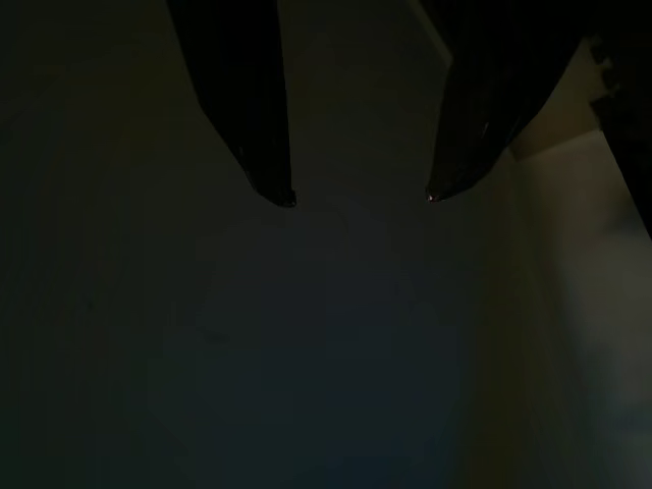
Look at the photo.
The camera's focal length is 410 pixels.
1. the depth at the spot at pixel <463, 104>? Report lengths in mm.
88 millimetres.
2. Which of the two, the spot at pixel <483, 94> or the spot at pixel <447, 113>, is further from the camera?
The spot at pixel <447, 113>.
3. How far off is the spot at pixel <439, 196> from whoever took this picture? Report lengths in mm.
105 millimetres.
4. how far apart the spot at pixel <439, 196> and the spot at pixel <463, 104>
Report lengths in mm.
25 millimetres.
